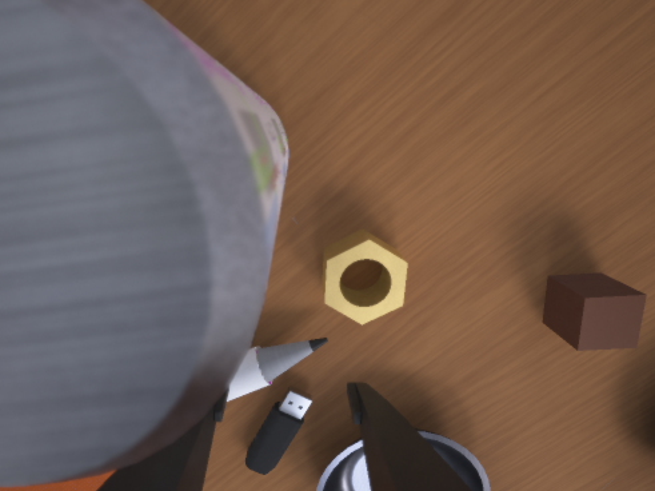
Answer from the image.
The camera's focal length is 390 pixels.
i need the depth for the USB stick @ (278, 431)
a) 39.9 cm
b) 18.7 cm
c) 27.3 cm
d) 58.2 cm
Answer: b
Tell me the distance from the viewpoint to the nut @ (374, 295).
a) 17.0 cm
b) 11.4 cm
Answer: a
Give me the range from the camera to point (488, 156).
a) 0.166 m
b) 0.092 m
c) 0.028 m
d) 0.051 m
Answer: a
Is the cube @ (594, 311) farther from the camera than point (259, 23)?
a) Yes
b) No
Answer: a
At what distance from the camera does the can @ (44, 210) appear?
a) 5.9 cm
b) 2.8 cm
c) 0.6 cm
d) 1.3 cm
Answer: b
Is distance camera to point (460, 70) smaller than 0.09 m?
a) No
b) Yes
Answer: a
